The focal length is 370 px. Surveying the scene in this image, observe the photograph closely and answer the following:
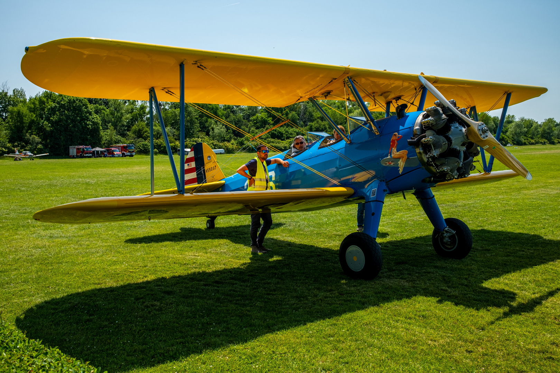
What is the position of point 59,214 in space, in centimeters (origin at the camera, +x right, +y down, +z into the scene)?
(-227, 29, 379)

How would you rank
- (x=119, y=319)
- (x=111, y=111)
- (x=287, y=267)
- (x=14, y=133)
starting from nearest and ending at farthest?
(x=119, y=319) → (x=287, y=267) → (x=14, y=133) → (x=111, y=111)

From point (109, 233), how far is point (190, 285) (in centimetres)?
398

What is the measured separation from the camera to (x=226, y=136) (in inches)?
1094

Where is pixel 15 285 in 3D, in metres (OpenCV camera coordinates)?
(-3.45, 1.28, 4.79)

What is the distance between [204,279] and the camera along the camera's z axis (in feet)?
17.0

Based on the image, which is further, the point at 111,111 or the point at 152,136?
the point at 111,111

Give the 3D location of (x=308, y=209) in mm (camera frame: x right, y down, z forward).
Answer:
(493, 391, 6355)

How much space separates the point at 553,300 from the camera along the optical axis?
424cm

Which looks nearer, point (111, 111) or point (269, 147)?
point (269, 147)

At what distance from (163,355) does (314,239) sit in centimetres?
480

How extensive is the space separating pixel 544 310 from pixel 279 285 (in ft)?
9.91

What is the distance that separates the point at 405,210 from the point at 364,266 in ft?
20.1

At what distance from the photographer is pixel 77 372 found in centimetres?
244

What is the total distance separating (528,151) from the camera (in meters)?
45.8

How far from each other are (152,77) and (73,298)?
3007 mm

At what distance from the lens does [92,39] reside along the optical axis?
369cm

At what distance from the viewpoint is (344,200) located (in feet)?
18.9

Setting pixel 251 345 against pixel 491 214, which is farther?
pixel 491 214

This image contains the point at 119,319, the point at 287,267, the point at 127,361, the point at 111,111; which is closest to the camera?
the point at 127,361

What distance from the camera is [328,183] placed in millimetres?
6035

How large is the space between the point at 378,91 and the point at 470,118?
74.9 inches

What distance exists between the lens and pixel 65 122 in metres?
59.7
